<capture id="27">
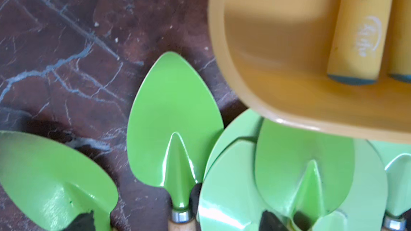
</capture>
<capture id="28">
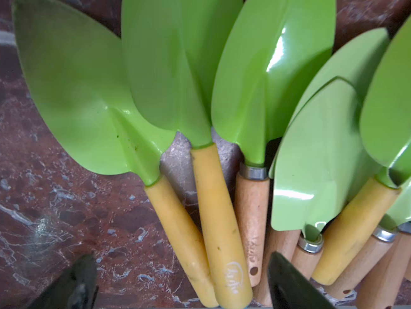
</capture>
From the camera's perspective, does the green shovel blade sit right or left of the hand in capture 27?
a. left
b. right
a. left
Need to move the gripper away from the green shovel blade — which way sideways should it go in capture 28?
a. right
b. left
a. right
